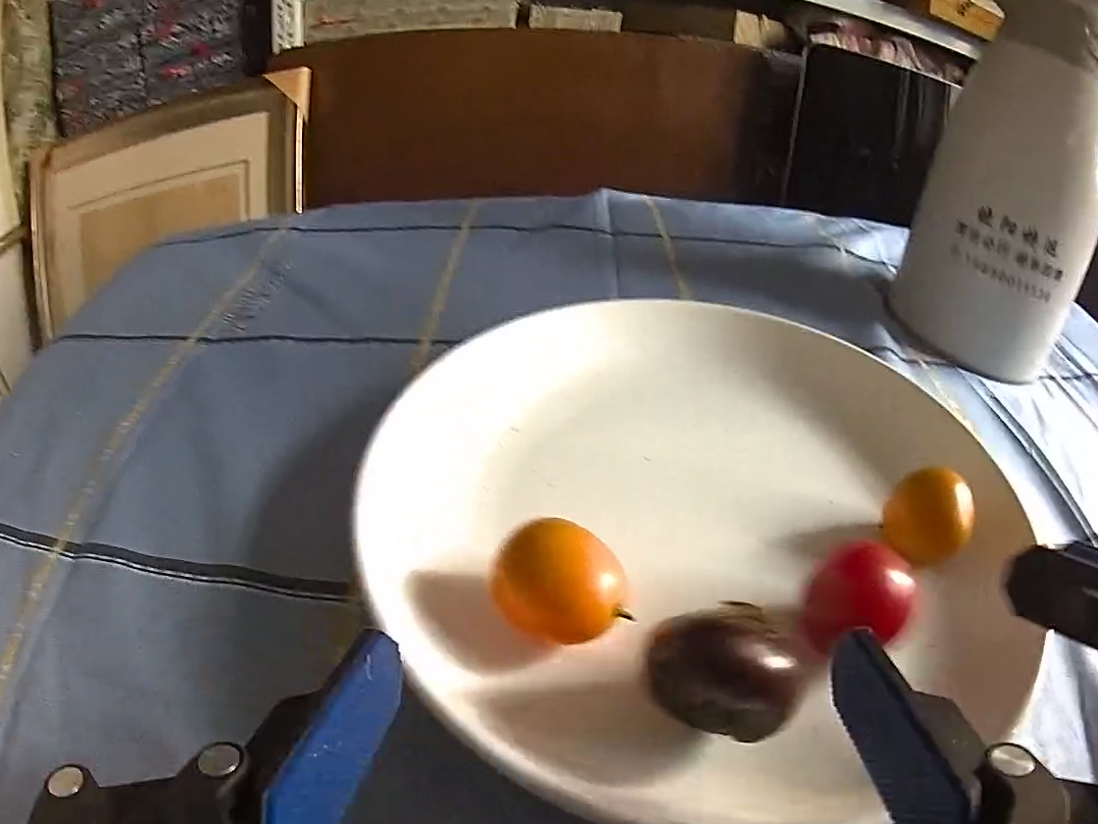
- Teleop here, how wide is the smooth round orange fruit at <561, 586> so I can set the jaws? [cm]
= 3.5
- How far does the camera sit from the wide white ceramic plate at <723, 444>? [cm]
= 26.6
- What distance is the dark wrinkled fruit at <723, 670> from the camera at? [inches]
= 5.5
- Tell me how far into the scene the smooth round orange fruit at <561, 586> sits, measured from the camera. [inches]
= 6.4
